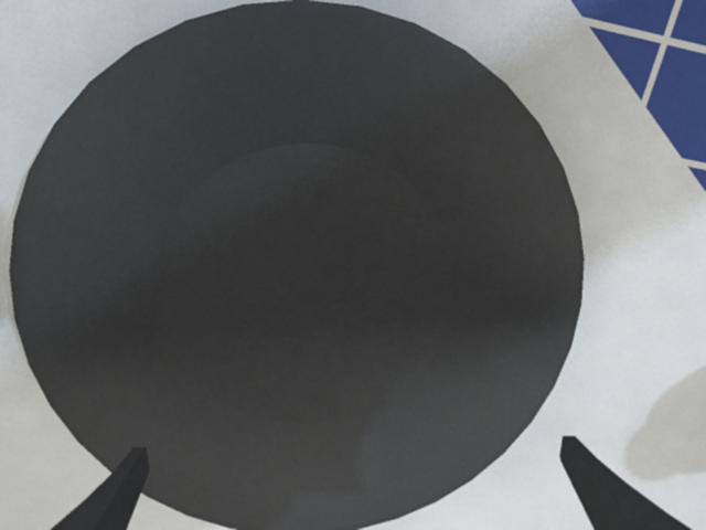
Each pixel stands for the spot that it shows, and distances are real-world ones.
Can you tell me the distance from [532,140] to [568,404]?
11.2 centimetres

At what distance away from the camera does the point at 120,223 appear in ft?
0.565

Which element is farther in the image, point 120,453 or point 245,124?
point 120,453

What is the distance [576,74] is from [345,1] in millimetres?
78

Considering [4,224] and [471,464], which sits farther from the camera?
[471,464]

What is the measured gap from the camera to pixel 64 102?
6.64 inches

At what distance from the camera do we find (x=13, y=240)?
16.3 cm

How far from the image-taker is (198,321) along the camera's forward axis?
0.191m

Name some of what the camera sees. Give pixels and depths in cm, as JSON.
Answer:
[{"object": "plate", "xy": [297, 266], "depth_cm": 18.7}]

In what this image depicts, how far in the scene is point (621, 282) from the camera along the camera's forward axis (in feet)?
0.666

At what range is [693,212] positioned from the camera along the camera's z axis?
196mm

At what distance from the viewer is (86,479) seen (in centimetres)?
21.2

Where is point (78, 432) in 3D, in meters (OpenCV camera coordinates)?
(-0.093, 0.057, 0.185)

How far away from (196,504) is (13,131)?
0.460 ft

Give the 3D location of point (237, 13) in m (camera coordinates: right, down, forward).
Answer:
(-0.031, -0.068, 0.149)

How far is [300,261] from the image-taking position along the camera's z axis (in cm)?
18.6

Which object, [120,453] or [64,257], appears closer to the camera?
[64,257]

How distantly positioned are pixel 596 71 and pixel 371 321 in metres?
0.112
